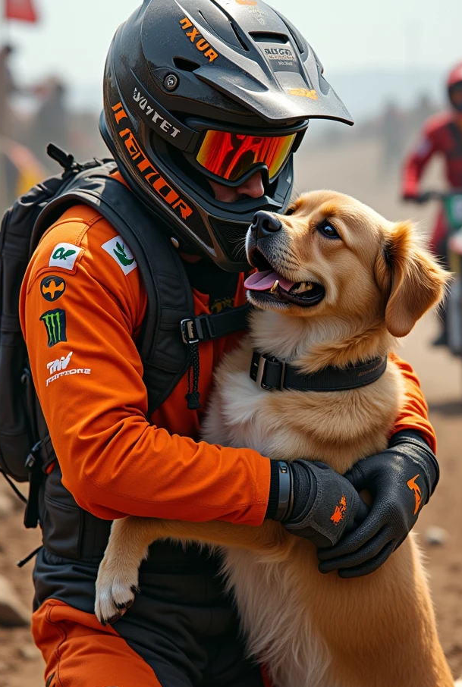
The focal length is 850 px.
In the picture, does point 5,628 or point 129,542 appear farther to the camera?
point 5,628

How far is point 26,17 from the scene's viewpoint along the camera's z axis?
11.3m

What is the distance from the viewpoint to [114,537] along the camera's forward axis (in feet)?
8.10

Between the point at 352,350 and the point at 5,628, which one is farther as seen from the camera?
the point at 5,628

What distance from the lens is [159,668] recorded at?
2400 millimetres

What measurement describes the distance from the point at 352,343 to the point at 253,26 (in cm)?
104

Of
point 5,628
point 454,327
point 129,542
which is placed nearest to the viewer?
point 129,542

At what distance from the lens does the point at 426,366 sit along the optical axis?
423 inches

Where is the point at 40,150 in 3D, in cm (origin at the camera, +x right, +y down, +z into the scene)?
(-432, -438, 1921)

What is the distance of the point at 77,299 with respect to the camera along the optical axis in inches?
90.2

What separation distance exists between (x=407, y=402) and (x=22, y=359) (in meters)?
1.30

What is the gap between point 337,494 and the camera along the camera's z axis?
240 cm

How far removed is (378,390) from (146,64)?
127cm

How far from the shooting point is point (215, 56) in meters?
2.49

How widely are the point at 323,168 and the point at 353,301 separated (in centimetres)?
4146

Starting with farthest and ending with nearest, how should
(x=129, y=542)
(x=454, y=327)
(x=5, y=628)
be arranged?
(x=454, y=327) → (x=5, y=628) → (x=129, y=542)

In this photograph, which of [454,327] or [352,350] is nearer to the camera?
[352,350]

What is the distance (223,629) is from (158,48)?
1.81 metres

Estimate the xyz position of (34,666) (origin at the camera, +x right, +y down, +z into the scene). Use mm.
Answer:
(-923, 1516, 3949)

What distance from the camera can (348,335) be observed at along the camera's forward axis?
2764 millimetres

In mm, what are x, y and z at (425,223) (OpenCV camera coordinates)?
(803, -497, 3503)

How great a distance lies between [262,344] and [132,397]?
26.4 inches

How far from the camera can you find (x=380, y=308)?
2779 mm
